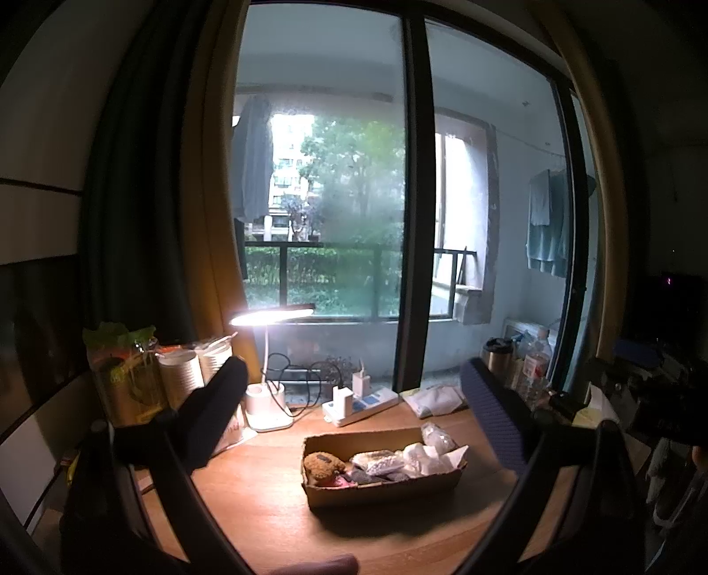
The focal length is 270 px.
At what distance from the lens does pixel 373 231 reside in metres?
0.751

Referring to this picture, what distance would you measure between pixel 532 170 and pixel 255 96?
1.763 m

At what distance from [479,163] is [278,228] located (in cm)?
152.4

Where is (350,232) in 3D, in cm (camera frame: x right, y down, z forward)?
(-0.2, -14.4, 73.7)

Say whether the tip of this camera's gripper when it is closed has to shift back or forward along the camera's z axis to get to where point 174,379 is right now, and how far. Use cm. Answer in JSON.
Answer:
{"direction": "forward", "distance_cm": 22.0}

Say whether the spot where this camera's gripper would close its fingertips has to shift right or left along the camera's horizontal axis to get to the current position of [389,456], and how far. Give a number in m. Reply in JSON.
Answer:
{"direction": "right", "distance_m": 0.064}

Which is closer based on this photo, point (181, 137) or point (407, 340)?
point (181, 137)

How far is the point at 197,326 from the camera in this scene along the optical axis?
1.663ft

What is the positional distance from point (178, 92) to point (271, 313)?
0.499 metres

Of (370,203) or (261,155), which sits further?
(370,203)

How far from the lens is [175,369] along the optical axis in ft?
1.150

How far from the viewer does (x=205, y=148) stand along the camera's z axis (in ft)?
1.391

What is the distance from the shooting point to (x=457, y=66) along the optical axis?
37.79 inches

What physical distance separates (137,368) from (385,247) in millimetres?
673

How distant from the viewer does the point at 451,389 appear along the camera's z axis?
0.639 m

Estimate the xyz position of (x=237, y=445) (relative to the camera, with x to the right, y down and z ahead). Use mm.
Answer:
(-230, 325, 444)

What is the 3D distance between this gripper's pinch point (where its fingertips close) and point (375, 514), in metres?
0.370

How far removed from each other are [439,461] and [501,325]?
2.274 m

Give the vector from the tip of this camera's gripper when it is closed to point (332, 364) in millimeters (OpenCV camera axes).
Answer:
(-53, 188, 614)

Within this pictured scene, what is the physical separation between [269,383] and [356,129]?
28.27 inches

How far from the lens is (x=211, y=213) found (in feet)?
1.533

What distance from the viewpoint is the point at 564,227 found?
1.408 m

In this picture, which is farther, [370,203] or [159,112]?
[370,203]

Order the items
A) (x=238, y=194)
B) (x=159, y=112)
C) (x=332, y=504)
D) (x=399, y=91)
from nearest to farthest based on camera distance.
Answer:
(x=332, y=504)
(x=159, y=112)
(x=238, y=194)
(x=399, y=91)

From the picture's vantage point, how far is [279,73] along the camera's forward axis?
59.8 cm

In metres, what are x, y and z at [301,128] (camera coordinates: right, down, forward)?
(-0.137, -0.434, 0.652)

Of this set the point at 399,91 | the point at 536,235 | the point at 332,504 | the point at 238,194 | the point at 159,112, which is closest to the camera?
the point at 332,504
